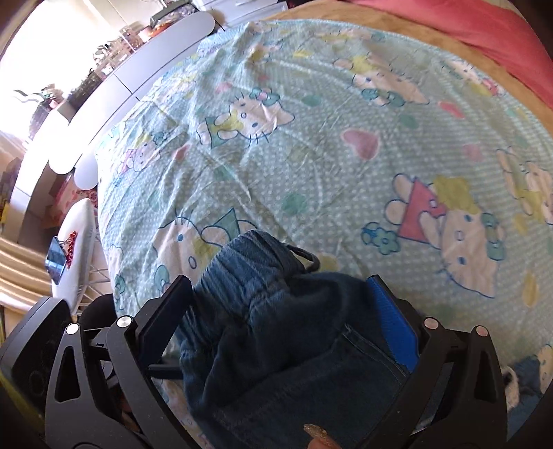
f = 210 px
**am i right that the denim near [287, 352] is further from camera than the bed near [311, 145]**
no

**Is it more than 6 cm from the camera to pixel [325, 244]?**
yes

